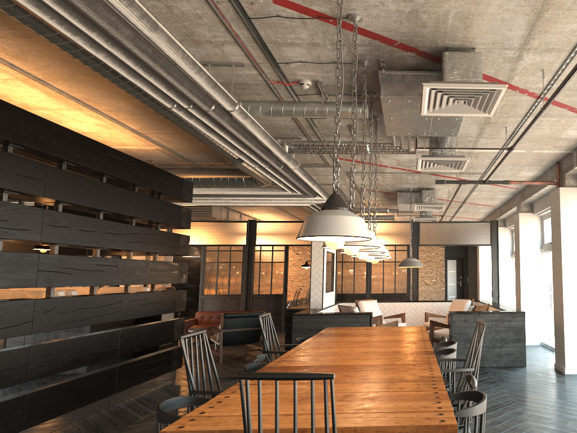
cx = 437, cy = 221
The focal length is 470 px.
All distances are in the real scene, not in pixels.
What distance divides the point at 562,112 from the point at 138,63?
381 centimetres

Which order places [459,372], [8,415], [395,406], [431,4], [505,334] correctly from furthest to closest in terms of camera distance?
1. [505,334]
2. [459,372]
3. [8,415]
4. [431,4]
5. [395,406]

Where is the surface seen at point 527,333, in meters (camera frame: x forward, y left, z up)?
(9.40, -1.81, -2.25)

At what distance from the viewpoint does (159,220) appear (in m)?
5.90

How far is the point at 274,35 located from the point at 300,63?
445 millimetres

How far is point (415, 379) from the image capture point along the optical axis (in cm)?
267

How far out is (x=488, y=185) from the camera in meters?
9.01

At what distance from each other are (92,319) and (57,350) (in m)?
0.49

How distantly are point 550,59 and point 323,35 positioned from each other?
178 cm

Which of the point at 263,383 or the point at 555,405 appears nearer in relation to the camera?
the point at 263,383

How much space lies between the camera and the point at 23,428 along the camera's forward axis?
3.84 metres

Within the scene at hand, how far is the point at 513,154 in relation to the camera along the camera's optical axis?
6718 millimetres

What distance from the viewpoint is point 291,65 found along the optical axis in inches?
152

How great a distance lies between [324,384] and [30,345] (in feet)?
12.5

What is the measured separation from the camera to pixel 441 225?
1158cm

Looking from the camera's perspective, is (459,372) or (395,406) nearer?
(395,406)

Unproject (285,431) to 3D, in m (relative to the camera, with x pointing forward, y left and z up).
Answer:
(1.82, 0.59, -0.82)

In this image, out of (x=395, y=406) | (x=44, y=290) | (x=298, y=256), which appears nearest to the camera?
(x=395, y=406)

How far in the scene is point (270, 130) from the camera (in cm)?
555

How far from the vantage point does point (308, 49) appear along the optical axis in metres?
3.59

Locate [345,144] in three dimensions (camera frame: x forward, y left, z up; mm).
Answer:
(5426, 1068, 893)

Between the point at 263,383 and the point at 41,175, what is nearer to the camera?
the point at 263,383

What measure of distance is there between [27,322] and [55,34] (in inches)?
98.5
